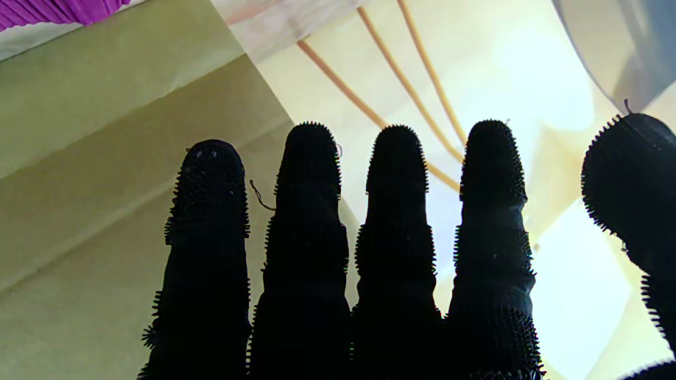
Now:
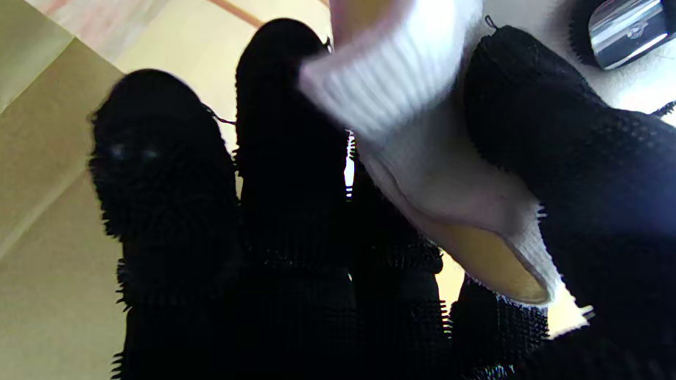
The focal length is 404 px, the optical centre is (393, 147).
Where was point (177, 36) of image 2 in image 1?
[273, 80]
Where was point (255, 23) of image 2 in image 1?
[344, 89]
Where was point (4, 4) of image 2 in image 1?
[202, 12]
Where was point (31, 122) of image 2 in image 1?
[187, 109]
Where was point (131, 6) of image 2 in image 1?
[258, 45]
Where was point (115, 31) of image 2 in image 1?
hidden
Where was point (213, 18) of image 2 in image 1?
[309, 74]
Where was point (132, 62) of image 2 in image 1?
hidden
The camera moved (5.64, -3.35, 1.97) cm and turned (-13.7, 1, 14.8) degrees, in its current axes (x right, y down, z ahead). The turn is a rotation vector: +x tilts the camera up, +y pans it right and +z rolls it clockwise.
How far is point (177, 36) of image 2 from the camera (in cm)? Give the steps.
Match in image 1: (273, 80)
Lens distortion: small
With the camera's turn undone = (273, 80) rotated by (13.7, -1, -14.8) degrees = (231, 12)
Parallax in x = 231 − 177 = 54 px
Pixels from centre = 231 − 393 = -162 px
Depth = (focal length × move right − pixels from centre × move ahead) ÷ parallax = (404 × 5.64 − (-162) × 1.97) ÷ 54 = (2278.56 − (-319.14)) ÷ 54 = 2597.7 ÷ 54 = 48.1 cm
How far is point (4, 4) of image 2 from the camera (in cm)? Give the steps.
Match in image 1: (202, 12)
Lens distortion: too large to triangulate
Depth ≈ 21.3 cm
